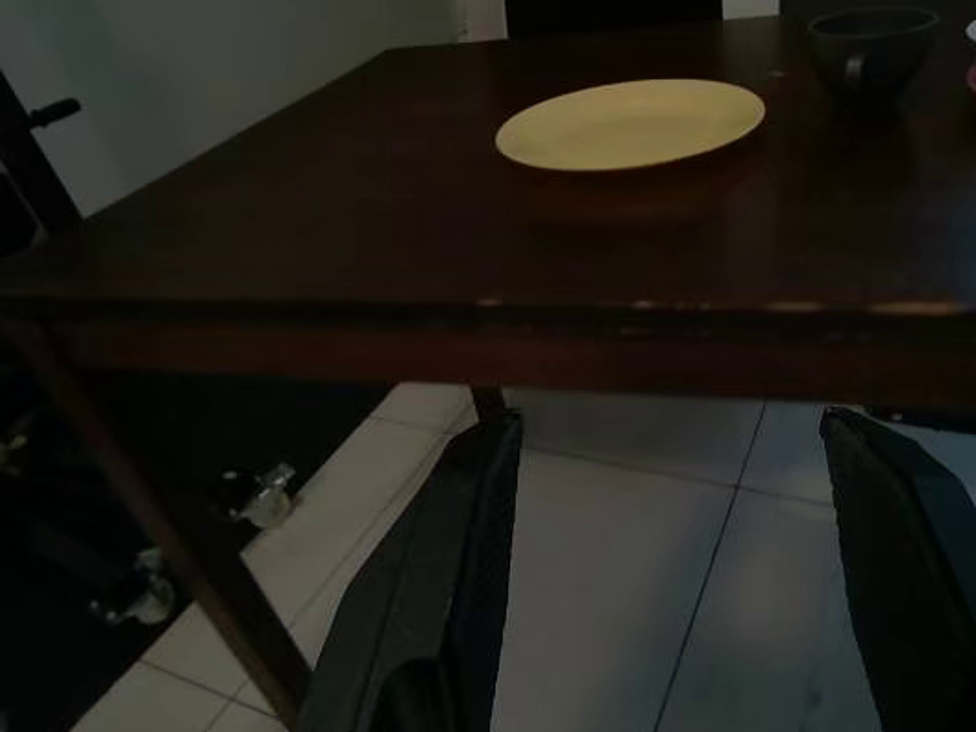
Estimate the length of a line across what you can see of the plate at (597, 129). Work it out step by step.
Actual size ≈ 20.9 cm
Endpoints: (495, 142), (763, 108)
Size in the image = sqrt((763 - 495)^2 + (142 - 108)^2) = 270 px
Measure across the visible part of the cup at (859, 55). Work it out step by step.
Actual size ≈ 8.0 cm
Endpoints: (812, 55), (925, 55)
Size in the image = 925 - 812 = 113 px
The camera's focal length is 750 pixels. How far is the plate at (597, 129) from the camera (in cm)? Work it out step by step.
Depth = focal length * actual size / size in the image = 750 * 20.9 / 270 = 58.1 cm
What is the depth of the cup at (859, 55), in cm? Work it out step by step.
Depth = focal length * actual size / size in the image = 750 * 8.0 / 113 = 53.1 cm
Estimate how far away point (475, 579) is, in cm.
7.2
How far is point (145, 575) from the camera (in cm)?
106.3
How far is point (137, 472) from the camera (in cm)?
60.3
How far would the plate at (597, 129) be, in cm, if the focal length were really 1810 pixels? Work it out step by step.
Depth = focal length * actual size / size in the image = 1810 * 20.9 / 270 = 140.1 cm
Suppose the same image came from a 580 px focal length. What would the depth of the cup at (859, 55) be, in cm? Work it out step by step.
Depth = focal length * actual size / size in the image = 580 * 8.0 / 113 = 41.1 cm
